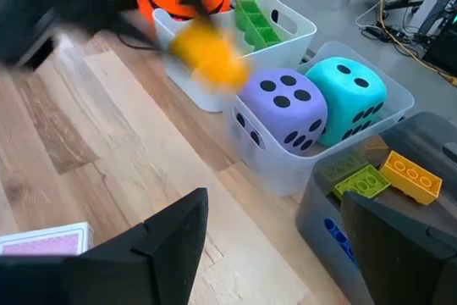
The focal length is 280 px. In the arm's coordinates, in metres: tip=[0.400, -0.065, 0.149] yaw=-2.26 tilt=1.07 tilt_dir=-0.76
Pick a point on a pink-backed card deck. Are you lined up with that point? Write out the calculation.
Pink-backed card deck: at (60, 241)
Spot straight below the gripper: (236, 298)
Error right in the picture ≈ -0.146 m
Error up in the picture ≈ 0.031 m
Picture right, in the arm's axes = (cos(yaw), sin(yaw)) = (cos(-2.26), sin(-2.26)) = (-0.636, -0.772)
Picture up, in the arm's axes = (-sin(yaw), cos(yaw)) = (0.772, -0.636)
Move = error right × picture right + error up × picture up = -0.146 × (-0.636, -0.772) + 0.031 × (0.772, -0.636) = (0.117, 0.093) m
Goal = tip + move = (0.400, -0.065) + (0.117, 0.093) = (0.517, 0.028) m
Length of the move = √(0.117² + 0.093²) = 0.149 m
Lined up (within 0.02 m)? 0.149 ≥ 0.02, so no
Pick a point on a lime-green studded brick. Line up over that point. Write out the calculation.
Lime-green studded brick: at (365, 182)
Spot straight below the gripper: (236, 298)
Error right in the picture ≈ 0.140 m
Error up in the picture ≈ 0.121 m
Picture right, in the arm's axes = (cos(yaw), sin(yaw)) = (cos(-2.26), sin(-2.26)) = (-0.636, -0.772)
Picture up, in the arm's axes = (-sin(yaw), cos(yaw)) = (0.772, -0.636)
Move = error right × picture right + error up × picture up = 0.140 × (-0.636, -0.772) + 0.121 × (0.772, -0.636) = (0.004, -0.185) m
Goal = tip + move = (0.400, -0.065) + (0.004, -0.185) = (0.404, -0.250) m
Length of the move = √(0.004² + (-0.185)²) = 0.185 m
Lined up to begin with (within 0.02 m)? 0.185 ≥ 0.02, so no
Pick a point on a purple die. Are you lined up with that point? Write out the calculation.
Purple die: at (280, 96)
Spot straight below the gripper: (236, 298)
Error right in the picture ≈ 0.029 m
Error up in the picture ≈ 0.165 m
Picture right, in the arm's axes = (cos(yaw), sin(yaw)) = (cos(-2.26), sin(-2.26)) = (-0.636, -0.772)
Picture up, in the arm's axes = (-sin(yaw), cos(yaw)) = (0.772, -0.636)
Move = error right × picture right + error up × picture up = 0.029 × (-0.636, -0.772) + 0.165 × (0.772, -0.636) = (0.109, -0.127) m
Goal = tip + move = (0.400, -0.065) + (0.109, -0.127) = (0.509, -0.192) m
Length of the move = √(0.109² + (-0.127)²) = 0.167 m
Lined up (within 0.02 m)? 0.167 ≥ 0.02, so no
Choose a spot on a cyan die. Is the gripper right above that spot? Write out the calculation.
Cyan die: at (352, 87)
Spot straight below the gripper: (236, 298)
Error right in the picture ≈ 0.111 m
Error up in the picture ≈ 0.192 m
Picture right, in the arm's axes = (cos(yaw), sin(yaw)) = (cos(-2.26), sin(-2.26)) = (-0.636, -0.772)
Picture up, in the arm's axes = (-sin(yaw), cos(yaw)) = (0.772, -0.636)
Move = error right × picture right + error up × picture up = 0.111 × (-0.636, -0.772) + 0.192 × (0.772, -0.636) = (0.078, -0.208) m
Goal = tip + move = (0.400, -0.065) + (0.078, -0.208) = (0.478, -0.273) m
Length of the move = √(0.078² + (-0.208)²) = 0.222 m
Lined up (within 0.02 m)? 0.222 ≥ 0.02, so no
